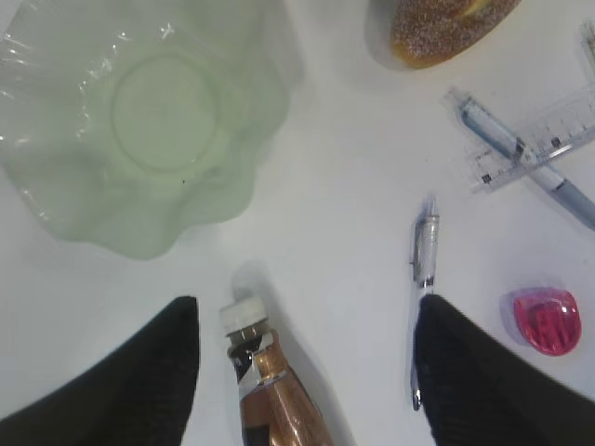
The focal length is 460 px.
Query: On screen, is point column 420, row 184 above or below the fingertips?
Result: Above.
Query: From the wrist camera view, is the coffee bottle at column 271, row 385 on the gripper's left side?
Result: Yes.
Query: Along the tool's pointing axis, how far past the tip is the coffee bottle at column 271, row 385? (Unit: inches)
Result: 5.7 in.
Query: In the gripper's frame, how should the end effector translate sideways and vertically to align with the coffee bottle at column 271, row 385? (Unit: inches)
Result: Left by 0.8 in, down by 5.9 in.
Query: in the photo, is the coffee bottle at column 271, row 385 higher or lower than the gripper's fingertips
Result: Lower.
